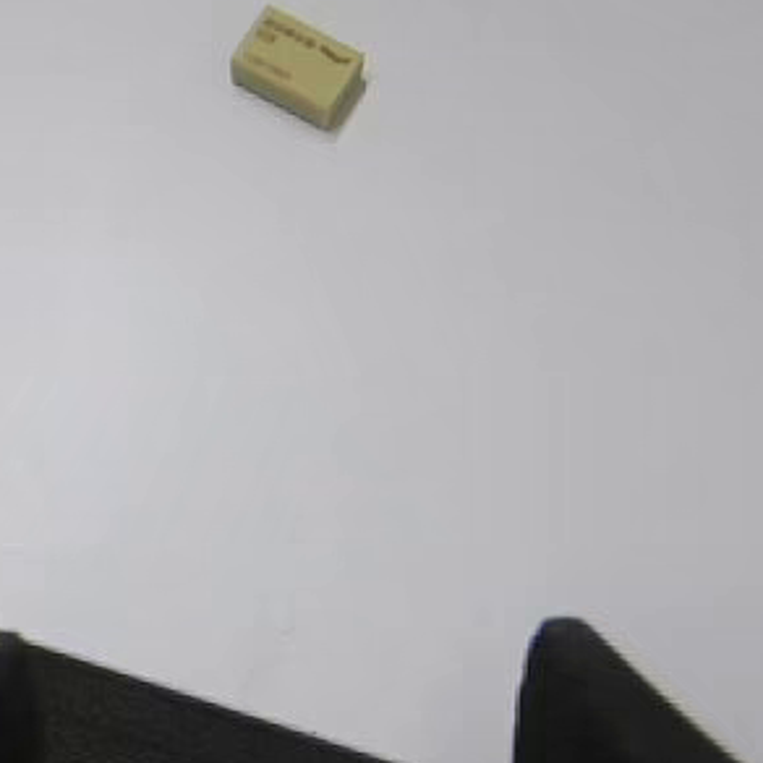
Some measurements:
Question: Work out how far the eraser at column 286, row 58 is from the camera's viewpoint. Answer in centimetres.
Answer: 36 centimetres.

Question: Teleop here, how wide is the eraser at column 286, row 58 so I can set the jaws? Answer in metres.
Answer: 0.02 metres or so.

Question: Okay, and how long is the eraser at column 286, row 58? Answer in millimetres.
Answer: It comes to about 34 millimetres.

